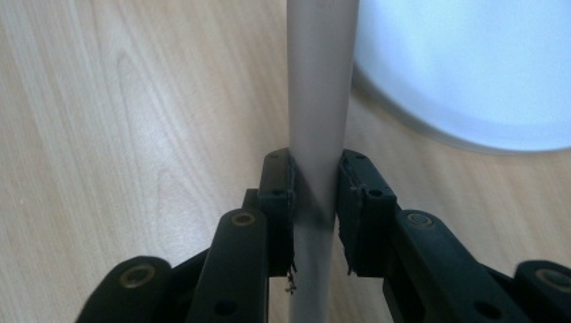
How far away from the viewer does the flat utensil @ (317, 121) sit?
0.079 m
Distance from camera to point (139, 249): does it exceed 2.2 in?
Yes
